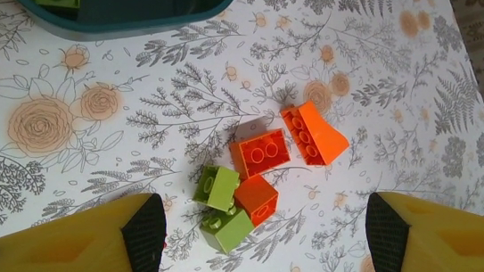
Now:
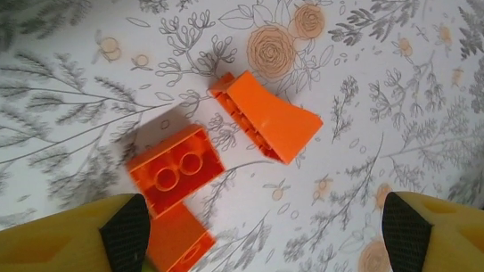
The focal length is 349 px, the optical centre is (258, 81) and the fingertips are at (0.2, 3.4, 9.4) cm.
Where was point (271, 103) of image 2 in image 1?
[321, 123]
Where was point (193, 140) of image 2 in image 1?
[275, 135]
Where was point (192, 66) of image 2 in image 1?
[273, 95]
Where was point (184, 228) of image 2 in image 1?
[263, 190]
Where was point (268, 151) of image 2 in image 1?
[313, 158]
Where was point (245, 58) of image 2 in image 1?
[302, 98]
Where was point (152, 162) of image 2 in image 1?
[251, 143]
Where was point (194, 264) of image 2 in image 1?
[260, 224]
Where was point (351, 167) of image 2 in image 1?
[360, 190]
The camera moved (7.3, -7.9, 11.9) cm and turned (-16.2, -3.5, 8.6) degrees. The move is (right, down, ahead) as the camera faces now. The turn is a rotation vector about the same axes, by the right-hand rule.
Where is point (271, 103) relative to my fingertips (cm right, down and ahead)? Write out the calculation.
Match in image 1: (321, 123)
Lens distortion: small
Without the rotation = (321, 123) rotated by (16.2, 3.5, -8.6) degrees = (342, 12)
Disparity in y = 12 - 103 = -91 px
Pixels from centre = 12 - 81 = -69 px
Depth = (focal length · move down - pixels from centre · move ahead) / disparity = (349 · (-7.9) - (-69) · 11.9) / (-91) = (-2757.1 - (-821.1)) / (-91) = -1936 / (-91) = 21.3 cm
Right of the camera = (x - centre x) · depth / focal length = (271 - 258) · 21.3 / 349 = 0.8 cm
Down from the camera = (y - centre y) · depth / focal length = (103 - 81) · 21.3 / 349 = 1.3 cm
From the fingertips = (right, down, depth) - fingertips = (0.8, 1.3, 21.3) - (0.2, 3.4, 9.4) = (0.6, -2.1, 11.9) cm
If I closed now, would that point be between the fingertips? no
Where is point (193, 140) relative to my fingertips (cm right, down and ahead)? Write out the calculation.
Match in image 1: (275, 135)
Lens distortion: small
Without the rotation = (275, 135) rotated by (16.2, 3.5, -8.6) degrees = (297, 31)
Disparity in y = 31 - 140 = -109 px
Pixels from centre = 31 - 81 = -50 px
Depth = (focal length · move down - pixels from centre · move ahead) / disparity = (349 · (-7.9) - (-50) · 11.9) / (-109) = (-2757.1 - (-595)) / (-109) = -2162.1 / (-109) = 19.8 cm
Right of the camera = (x - centre x) · depth / focal length = (193 - 258) · 19.8 / 349 = -3.7 cm
Down from the camera = (y - centre y) · depth / focal length = (140 - 81) · 19.8 / 349 = 3.3 cm
From the fingertips = (right, down, depth) - fingertips = (-3.7, 3.3, 19.8) - (0.2, 3.4, 9.4) = (-3.9, -0.1, 10.4) cm
If I closed now, would that point be between the fingertips? no
